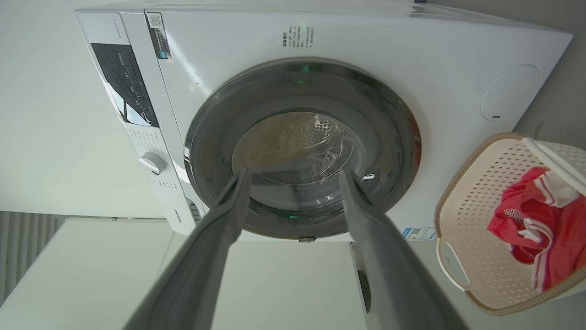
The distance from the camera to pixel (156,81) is 0.385 meters.
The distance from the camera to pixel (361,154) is 0.511 meters.
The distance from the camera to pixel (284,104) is 0.391 meters.
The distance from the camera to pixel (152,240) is 1.377 meters.
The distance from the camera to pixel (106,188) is 1.347 meters.
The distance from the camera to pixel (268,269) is 1.346 meters.
